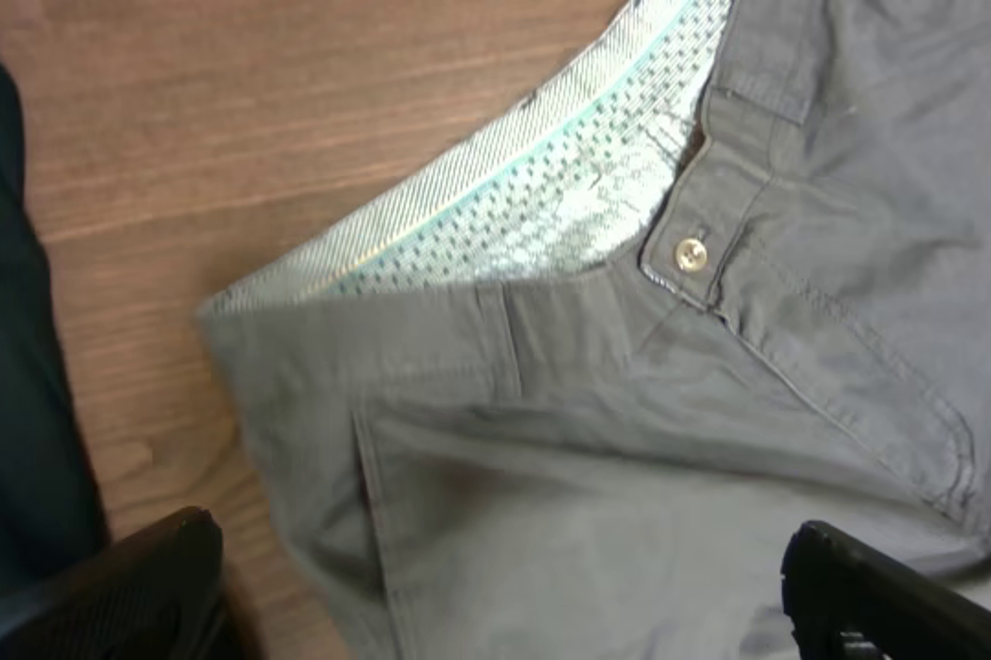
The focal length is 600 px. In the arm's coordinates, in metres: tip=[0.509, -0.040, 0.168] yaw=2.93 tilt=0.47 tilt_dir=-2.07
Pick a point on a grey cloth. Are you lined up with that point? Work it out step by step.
Grey cloth: pixel (551, 448)
Spot straight below the gripper: (448, 405)
Error right in the picture: about 0.047 m
Error up in the picture: about -0.020 m
Picture right, in the arm's axes = (cos(yaw), sin(yaw)) = (cos(2.93), sin(2.93)) = (-0.978, 0.210)
Picture up, in the arm's axes = (-sin(yaw), cos(yaw)) = (-0.210, -0.978)
Move = error right * picture right + error up * picture up = 0.047 * (-0.978, 0.210) + (-0.020) * (-0.210, -0.978) = (-0.042, 0.029) m
New position = tip + move = (0.509, -0.040) + (-0.042, 0.029) = (0.467, -0.011) m
Length of the move = sqrt((-0.042)^2 + 0.029^2) = 0.051 m
Lined up (within 0.02 m)? 0.051 >= 0.02, so no
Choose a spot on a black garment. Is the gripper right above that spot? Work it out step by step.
Black garment: pixel (17, 528)
Spot straight below the gripper: (448, 405)
Error right in the picture: about -0.165 m
Error up in the picture: about -0.046 m
Picture right, in the arm's axes = (cos(yaw), sin(yaw)) = (cos(2.93), sin(2.93)) = (-0.978, 0.210)
Picture up, in the arm's axes = (-sin(yaw), cos(yaw)) = (-0.210, -0.978)
Move = error right * picture right + error up * picture up = -0.165 * (-0.978, 0.210) + (-0.046) * (-0.210, -0.978) = (0.171, 0.010) m
New position = tip + move = (0.509, -0.040) + (0.171, 0.010) = (0.680, -0.030) m
Length of the move = sqrt(0.171^2 + 0.010^2) = 0.171 m
Lined up (within 0.02 m)? 0.171 >= 0.02, so no
